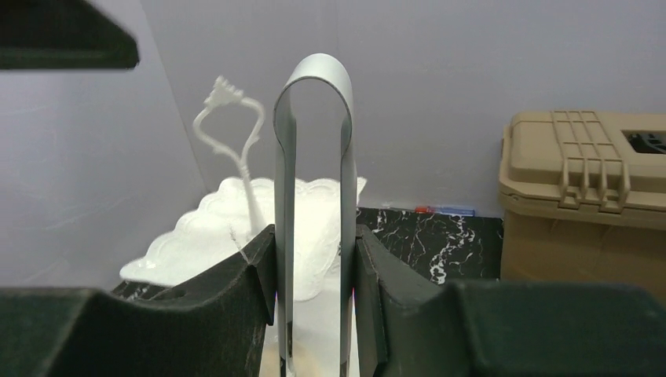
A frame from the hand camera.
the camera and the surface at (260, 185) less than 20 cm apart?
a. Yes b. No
b
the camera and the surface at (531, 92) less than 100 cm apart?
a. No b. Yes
b
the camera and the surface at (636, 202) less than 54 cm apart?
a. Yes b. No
a
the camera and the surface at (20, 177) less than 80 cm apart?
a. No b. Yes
b
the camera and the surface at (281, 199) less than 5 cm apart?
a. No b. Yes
a
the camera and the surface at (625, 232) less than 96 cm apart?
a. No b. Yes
b
